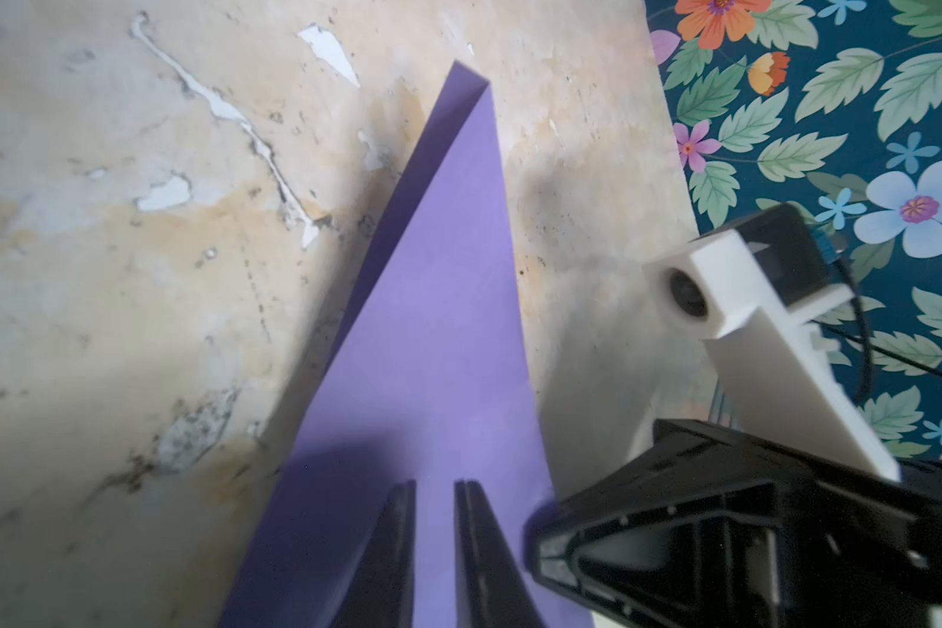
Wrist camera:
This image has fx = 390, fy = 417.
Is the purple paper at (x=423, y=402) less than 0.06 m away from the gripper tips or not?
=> yes
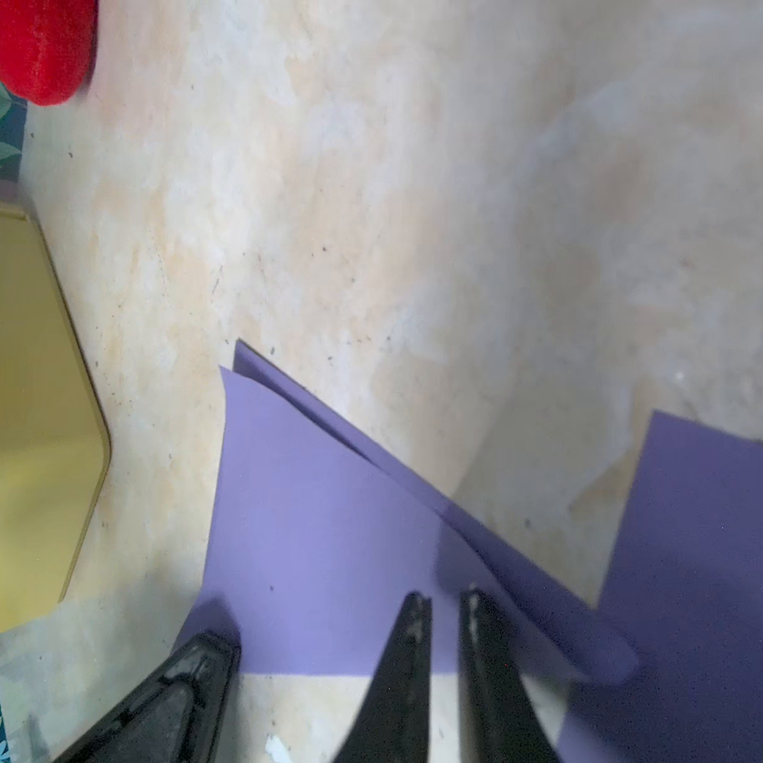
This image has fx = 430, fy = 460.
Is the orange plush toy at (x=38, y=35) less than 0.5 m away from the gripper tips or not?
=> yes
